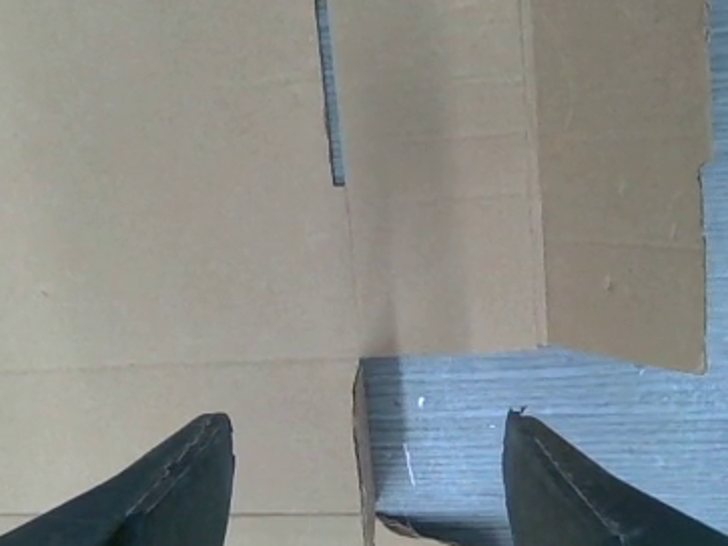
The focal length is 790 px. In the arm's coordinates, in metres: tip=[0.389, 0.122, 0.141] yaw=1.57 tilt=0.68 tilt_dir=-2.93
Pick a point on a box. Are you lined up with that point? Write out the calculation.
Box: pixel (51, 103)
Spot straight below the gripper: (427, 309)
Error right in the image ≈ -0.133 m
Error up in the image ≈ 0.070 m
Image right, in the arm's axes = (cos(yaw), sin(yaw)) = (cos(1.57), sin(1.57)) = (0.001, 1.000)
Image up, in the arm's axes = (-sin(yaw), cos(yaw)) = (-1.000, 0.001)
Move = error right * image right + error up * image up = -0.133 * (0.001, 1.000) + 0.070 * (-1.000, 0.001) = (-0.070, -0.133) m
New position = tip + move = (0.389, 0.122) + (-0.070, -0.133) = (0.319, -0.011) m
Length of the move = sqrt((-0.070)^2 + (-0.133)^2) = 0.150 m
Lined up (within 0.02 m)? 0.150 >= 0.02, so no
